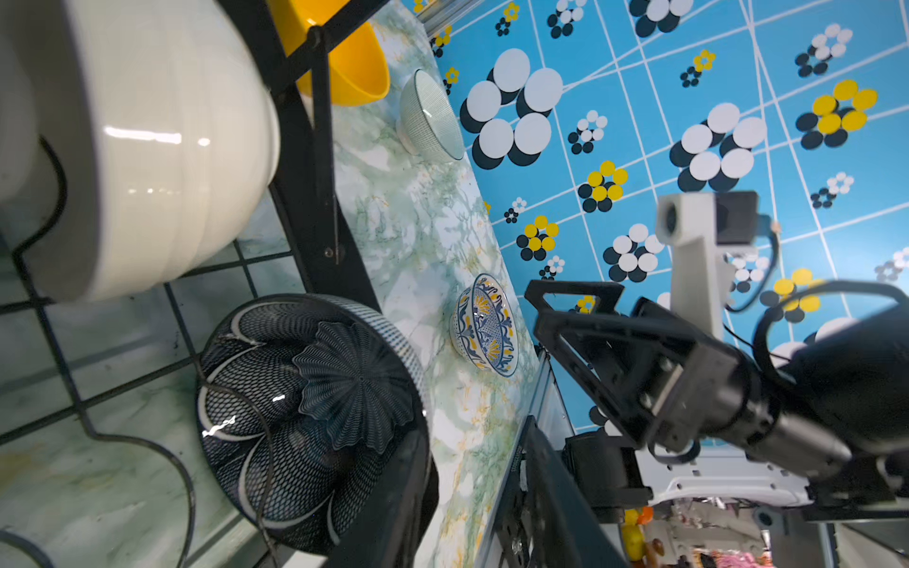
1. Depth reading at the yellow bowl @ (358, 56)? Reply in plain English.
The estimated depth of the yellow bowl @ (358, 56) from the camera is 32.3 centimeters.
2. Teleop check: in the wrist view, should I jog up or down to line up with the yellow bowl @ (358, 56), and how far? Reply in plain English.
The vertical component of the yellow bowl @ (358, 56)'s offset from the gripper axis, in the wrist image, is 12.2 centimeters up.
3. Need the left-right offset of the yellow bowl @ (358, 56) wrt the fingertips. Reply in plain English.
Lining my fingers up with the yellow bowl @ (358, 56) takes a sideways move of 11.3 centimeters left.
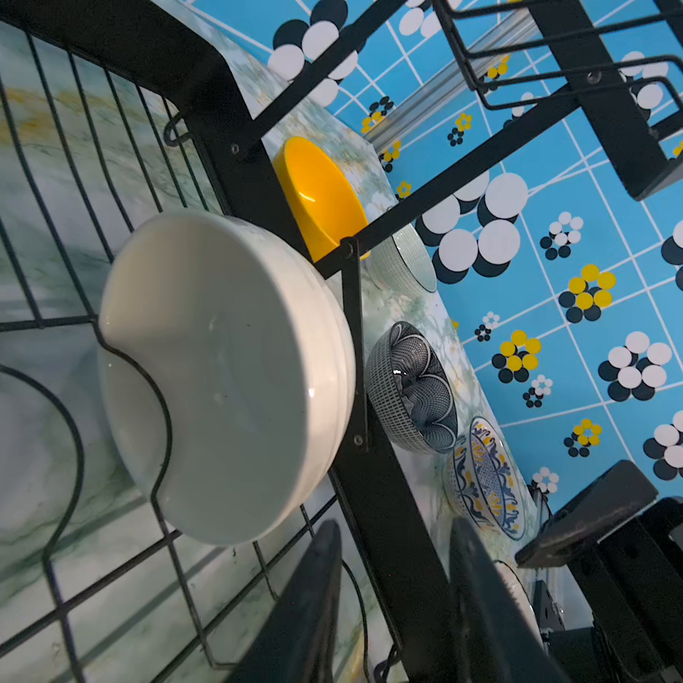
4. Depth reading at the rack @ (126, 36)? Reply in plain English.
The estimated depth of the rack @ (126, 36) from the camera is 22.3 centimeters.
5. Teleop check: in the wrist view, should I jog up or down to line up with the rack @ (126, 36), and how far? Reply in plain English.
The vertical component of the rack @ (126, 36)'s offset from the gripper axis, in the wrist image, is 12.6 centimeters up.
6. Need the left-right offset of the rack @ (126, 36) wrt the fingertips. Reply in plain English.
Lining my fingers up with the rack @ (126, 36) takes a sideways move of 15.4 centimeters left.
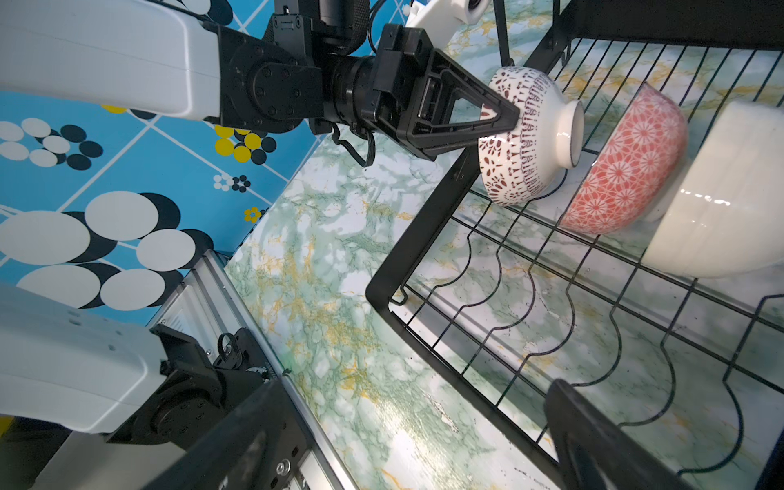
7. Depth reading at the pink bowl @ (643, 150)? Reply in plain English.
The estimated depth of the pink bowl @ (643, 150) from the camera is 18.0 centimeters.
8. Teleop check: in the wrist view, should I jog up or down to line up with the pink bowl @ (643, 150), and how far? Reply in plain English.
The vertical component of the pink bowl @ (643, 150)'s offset from the gripper axis, in the wrist image, is 5.6 centimeters up.
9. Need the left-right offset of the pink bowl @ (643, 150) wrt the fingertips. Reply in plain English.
Lining my fingers up with the pink bowl @ (643, 150) takes a sideways move of 15.4 centimeters right.
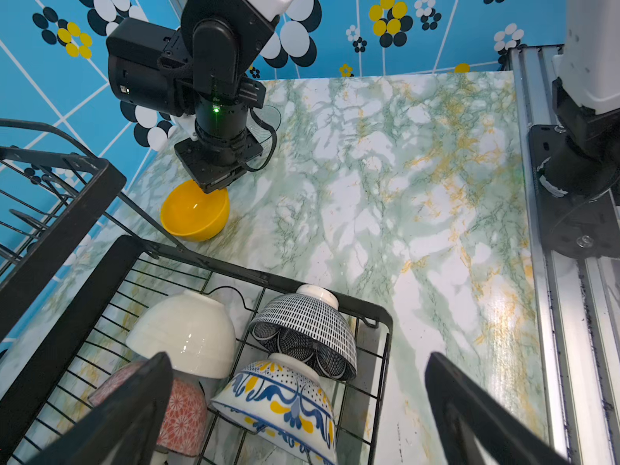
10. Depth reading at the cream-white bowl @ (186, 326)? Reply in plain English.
The estimated depth of the cream-white bowl @ (186, 326) from the camera is 25.4 centimeters.
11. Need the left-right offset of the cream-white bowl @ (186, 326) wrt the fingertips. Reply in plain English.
Lining my fingers up with the cream-white bowl @ (186, 326) takes a sideways move of 10.4 centimeters left.
